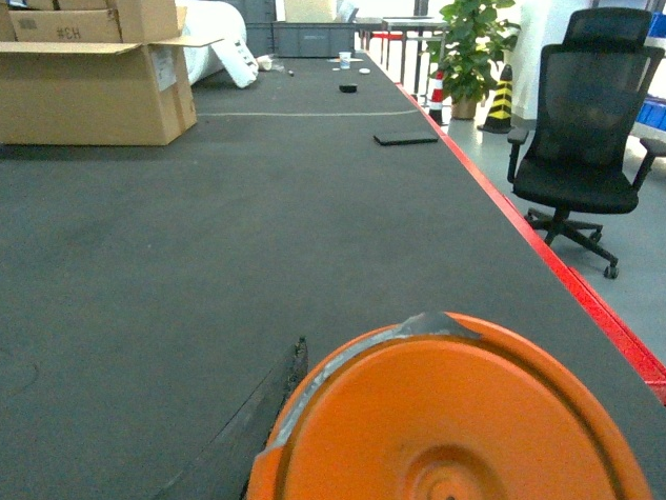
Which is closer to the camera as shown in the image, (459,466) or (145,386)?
(459,466)

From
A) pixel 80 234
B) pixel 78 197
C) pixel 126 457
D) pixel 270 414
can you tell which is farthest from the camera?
pixel 78 197

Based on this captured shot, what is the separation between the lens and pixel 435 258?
0.659 meters

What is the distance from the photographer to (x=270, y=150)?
1.137 meters

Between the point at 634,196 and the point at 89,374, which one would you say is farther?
the point at 634,196

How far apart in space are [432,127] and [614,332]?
36.41 inches

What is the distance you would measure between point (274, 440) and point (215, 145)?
1186mm

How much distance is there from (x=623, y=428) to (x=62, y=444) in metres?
0.520

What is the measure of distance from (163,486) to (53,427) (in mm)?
135

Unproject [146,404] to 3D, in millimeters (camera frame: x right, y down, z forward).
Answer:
(-185, 154, 418)

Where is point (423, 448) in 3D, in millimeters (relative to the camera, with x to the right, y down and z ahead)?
(18, 39, 81)

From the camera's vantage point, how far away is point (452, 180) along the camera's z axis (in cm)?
94.4

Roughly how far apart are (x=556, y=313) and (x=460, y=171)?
1.748ft

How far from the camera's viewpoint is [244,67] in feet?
6.211

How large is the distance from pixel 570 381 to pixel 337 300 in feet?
1.586

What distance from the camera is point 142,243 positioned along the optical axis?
2.308ft

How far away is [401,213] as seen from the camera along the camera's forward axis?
80.0cm

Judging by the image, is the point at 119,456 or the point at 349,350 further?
the point at 119,456

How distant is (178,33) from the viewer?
1.207m

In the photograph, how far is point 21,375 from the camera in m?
0.453

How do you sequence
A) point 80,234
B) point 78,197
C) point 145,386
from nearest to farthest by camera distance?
1. point 145,386
2. point 80,234
3. point 78,197

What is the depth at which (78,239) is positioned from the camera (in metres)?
0.716

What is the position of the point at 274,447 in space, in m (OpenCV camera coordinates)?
(-0.009, 0.031, 0.065)
